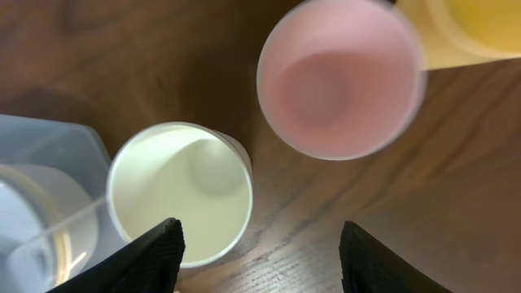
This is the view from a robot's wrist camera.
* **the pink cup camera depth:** 20.0 centimeters
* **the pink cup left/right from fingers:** Right: 6.2 centimeters
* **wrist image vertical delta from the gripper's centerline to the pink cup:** Up: 3.5 centimeters
